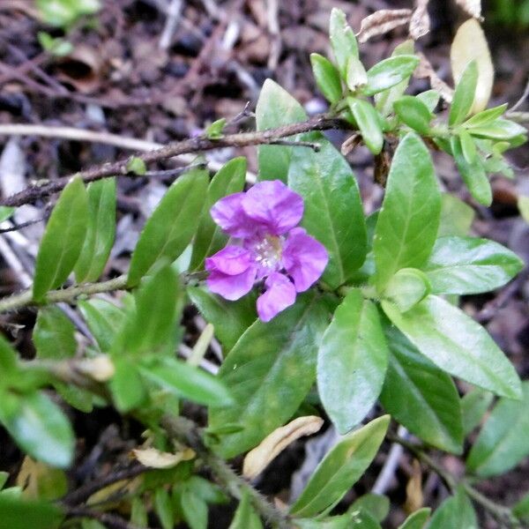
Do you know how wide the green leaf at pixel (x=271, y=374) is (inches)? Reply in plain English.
The physical width of the green leaf at pixel (x=271, y=374) comes out to 0.5 in.
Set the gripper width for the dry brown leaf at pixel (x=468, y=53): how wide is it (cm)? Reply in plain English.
The true width of the dry brown leaf at pixel (x=468, y=53) is 0.7 cm.
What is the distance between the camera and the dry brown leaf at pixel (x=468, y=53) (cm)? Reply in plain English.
The dry brown leaf at pixel (x=468, y=53) is at a depth of 17.2 cm.
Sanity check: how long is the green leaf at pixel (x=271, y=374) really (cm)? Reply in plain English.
Along its longest axis, the green leaf at pixel (x=271, y=374) measures 2.7 cm.
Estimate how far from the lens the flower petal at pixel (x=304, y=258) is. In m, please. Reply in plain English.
The flower petal at pixel (x=304, y=258) appears at a camera distance of 0.155 m.
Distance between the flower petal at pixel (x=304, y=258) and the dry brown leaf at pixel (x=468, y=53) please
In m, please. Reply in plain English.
Measured point to point, the flower petal at pixel (x=304, y=258) and the dry brown leaf at pixel (x=468, y=53) are 0.048 m apart.
